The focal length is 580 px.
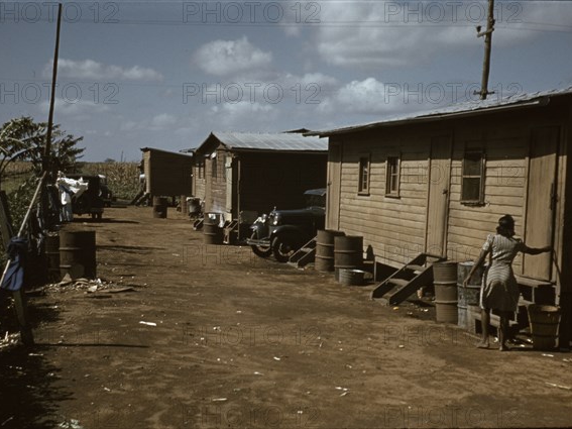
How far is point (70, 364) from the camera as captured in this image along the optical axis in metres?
7.42

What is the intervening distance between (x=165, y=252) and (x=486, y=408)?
45.5ft

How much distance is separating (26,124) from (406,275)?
12.9 metres

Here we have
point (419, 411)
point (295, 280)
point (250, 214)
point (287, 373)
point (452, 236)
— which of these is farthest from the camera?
point (250, 214)

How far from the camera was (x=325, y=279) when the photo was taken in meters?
15.0

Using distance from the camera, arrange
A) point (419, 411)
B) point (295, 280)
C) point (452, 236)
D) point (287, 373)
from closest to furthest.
1. point (419, 411)
2. point (287, 373)
3. point (452, 236)
4. point (295, 280)

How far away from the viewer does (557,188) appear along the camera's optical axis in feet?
30.2

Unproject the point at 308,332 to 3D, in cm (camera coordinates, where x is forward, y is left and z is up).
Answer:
(953, -36, -194)

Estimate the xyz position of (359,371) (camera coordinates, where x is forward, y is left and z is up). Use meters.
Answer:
(7.50, -0.95, -2.04)

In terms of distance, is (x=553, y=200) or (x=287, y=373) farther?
(x=553, y=200)

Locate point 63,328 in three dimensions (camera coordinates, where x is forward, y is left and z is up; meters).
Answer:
(9.18, 3.55, -1.81)

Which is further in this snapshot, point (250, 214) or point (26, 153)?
point (250, 214)

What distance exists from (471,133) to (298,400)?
736 cm

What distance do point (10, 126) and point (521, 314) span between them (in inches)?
575

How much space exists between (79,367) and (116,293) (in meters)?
4.71

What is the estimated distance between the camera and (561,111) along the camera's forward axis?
9.16 meters

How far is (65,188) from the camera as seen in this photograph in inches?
1059

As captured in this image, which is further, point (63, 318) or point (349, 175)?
point (349, 175)

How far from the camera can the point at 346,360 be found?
7.98 m

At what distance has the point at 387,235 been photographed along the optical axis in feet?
48.4

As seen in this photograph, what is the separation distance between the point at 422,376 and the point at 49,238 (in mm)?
9048

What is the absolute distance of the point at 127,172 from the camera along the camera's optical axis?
188 ft

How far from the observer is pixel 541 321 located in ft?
28.8
